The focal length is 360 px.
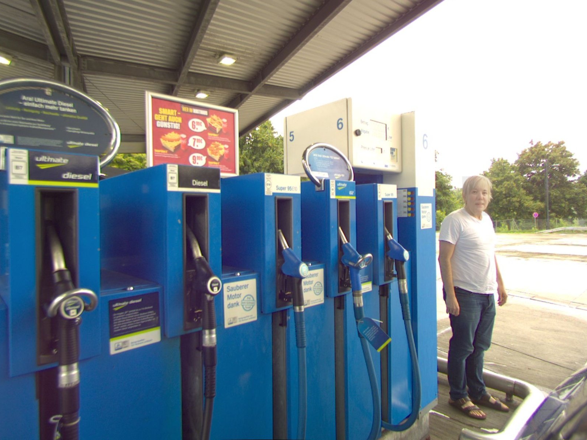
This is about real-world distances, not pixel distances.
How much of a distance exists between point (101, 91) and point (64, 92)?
0.11 meters

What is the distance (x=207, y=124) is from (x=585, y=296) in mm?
8531

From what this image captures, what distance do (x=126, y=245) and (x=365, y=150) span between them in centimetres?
160

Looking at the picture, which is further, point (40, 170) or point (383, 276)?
point (383, 276)

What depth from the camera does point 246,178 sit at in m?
1.61

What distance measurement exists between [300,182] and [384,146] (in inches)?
17.8

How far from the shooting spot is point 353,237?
90.8ft

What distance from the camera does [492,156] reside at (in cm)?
5352

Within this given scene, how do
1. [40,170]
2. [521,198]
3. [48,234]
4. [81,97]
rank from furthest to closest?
[521,198], [48,234], [40,170], [81,97]

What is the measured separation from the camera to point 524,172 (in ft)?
179

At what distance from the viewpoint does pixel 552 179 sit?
167 ft

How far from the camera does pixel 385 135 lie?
74.3 inches

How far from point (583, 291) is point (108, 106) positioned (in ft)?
31.0

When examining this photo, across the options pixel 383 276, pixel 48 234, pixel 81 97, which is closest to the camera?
pixel 81 97

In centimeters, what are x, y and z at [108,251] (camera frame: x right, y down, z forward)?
(-115, 19, 219)

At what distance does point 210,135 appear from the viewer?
5.24 ft

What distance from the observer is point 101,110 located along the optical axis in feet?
3.51

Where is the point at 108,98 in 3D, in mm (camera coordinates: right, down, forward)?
(-544, -345, 1029)

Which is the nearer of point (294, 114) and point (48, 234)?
point (48, 234)

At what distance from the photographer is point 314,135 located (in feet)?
6.83

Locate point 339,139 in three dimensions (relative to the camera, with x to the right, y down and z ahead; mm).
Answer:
(240, -408, 1945)

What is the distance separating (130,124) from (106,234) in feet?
4.01

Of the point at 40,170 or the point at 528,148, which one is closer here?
the point at 40,170
